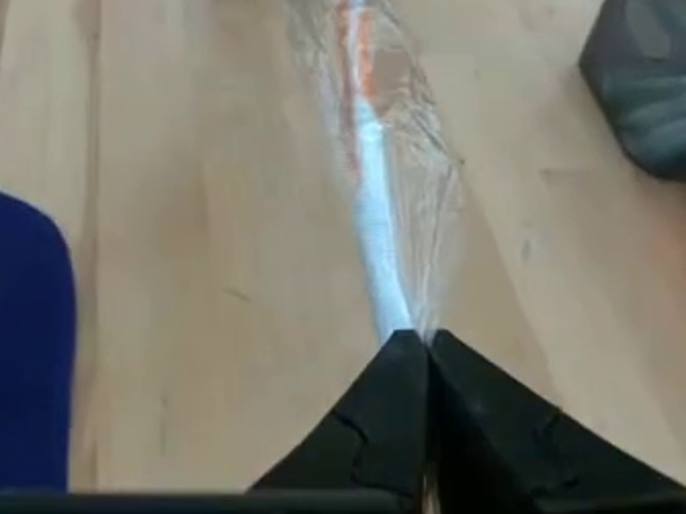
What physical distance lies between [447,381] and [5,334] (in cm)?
21.0

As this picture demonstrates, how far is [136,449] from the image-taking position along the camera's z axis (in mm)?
233

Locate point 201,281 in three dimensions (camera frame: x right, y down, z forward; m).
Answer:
(-0.059, 0.010, 0.280)

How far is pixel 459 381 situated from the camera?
83mm

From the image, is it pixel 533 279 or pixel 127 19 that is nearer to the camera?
pixel 533 279

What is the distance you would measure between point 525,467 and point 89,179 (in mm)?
276

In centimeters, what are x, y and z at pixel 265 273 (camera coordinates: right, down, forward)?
(-3.4, 0.7, 28.9)

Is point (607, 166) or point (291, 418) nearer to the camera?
point (291, 418)

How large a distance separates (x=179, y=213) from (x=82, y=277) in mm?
52

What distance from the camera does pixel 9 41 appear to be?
13.39 inches

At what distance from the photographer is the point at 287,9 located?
0.409m

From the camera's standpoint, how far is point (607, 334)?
31.1 centimetres

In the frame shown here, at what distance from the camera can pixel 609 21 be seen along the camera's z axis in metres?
0.409

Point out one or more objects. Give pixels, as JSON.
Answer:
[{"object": "wrapped toothbrush", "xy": [361, 97]}]

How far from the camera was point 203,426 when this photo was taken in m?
0.243

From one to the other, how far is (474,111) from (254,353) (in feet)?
0.689

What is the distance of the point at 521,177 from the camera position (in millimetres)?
365

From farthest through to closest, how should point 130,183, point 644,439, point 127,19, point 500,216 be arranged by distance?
point 127,19 → point 500,216 → point 130,183 → point 644,439
